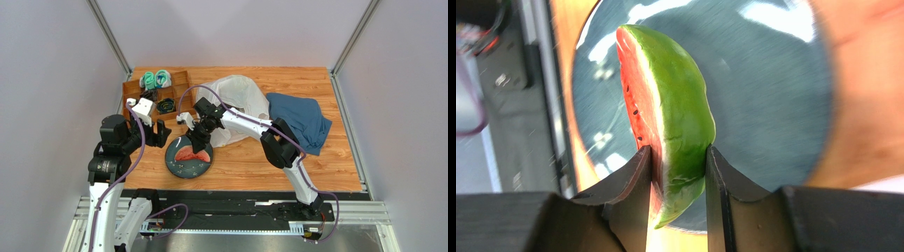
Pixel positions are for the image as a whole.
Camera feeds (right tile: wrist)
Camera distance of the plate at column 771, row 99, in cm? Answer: I'd say 15.6 cm.
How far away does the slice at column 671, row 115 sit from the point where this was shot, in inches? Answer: Close to 4.7 in.
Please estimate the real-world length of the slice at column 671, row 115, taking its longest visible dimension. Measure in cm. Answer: That's around 11.2 cm.
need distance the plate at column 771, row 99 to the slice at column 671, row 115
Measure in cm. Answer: Roughly 7.8 cm in a straight line.
